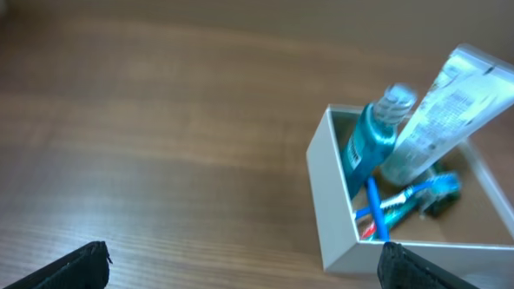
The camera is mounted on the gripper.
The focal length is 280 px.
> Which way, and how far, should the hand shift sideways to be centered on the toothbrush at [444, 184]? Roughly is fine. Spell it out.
right by twenty-five centimetres
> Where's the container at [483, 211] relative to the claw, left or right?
right
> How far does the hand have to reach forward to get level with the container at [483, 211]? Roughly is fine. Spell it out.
twenty centimetres
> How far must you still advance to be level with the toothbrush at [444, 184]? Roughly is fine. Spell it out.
twenty-three centimetres
